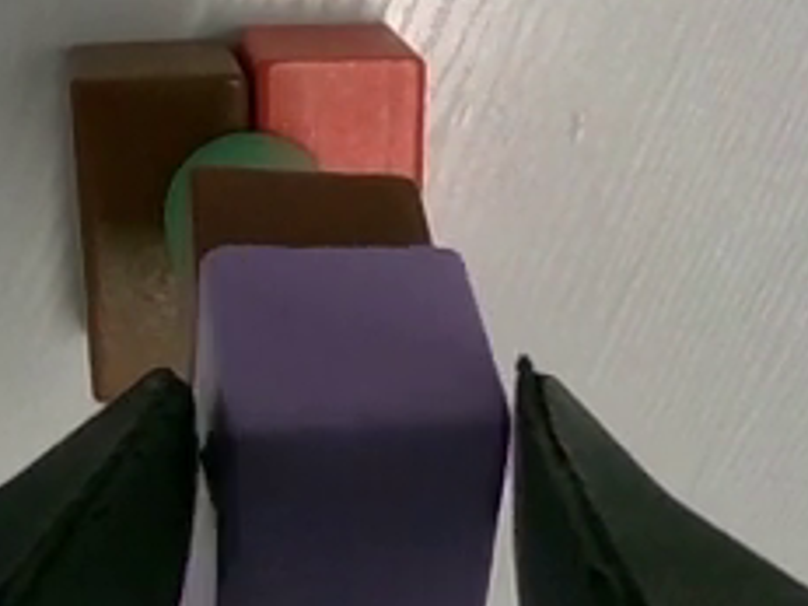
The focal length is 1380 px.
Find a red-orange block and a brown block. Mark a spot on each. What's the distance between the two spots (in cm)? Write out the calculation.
Red-orange block: at (334, 82), depth ≈ 23.7 cm
Brown block: at (243, 204), depth ≈ 17.0 cm
Offset across the image ≈ 2.4 cm
Depth offset = 23.7 - 17.0 = 6.7 cm
Distance = sqrt(offset across the image^2 + depth offset^2) = sqrt(2.4^2 + 6.7^2) = 7.1 cm
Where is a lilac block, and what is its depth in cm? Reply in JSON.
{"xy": [351, 394], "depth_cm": 13.7}
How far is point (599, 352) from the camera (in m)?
0.303
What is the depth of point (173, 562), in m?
0.130
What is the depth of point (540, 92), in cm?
27.9
